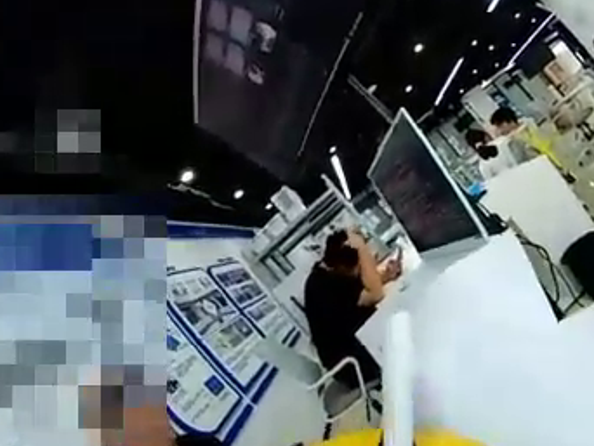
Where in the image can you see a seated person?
[341,306]

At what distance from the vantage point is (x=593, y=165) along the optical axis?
2.972 m

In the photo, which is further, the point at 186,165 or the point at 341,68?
the point at 186,165

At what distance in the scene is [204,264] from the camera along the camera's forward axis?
11.716 ft

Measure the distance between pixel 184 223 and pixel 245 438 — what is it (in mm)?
2502

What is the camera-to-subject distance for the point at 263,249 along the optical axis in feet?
15.808

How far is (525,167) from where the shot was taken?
1.649m

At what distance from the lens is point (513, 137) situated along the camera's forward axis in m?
2.171

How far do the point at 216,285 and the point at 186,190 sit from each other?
1.255 meters

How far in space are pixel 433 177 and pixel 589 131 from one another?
13.866 ft

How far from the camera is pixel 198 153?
3.685m

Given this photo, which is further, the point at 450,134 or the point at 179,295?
the point at 450,134

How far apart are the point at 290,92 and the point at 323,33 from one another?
16.5 cm

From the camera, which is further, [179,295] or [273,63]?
[179,295]

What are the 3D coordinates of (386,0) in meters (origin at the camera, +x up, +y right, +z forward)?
(0.310, 0.100, 0.427)

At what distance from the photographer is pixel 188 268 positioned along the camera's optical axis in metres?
3.239

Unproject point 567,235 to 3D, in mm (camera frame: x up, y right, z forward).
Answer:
(-30, 1370, 1508)

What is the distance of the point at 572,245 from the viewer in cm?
145.7
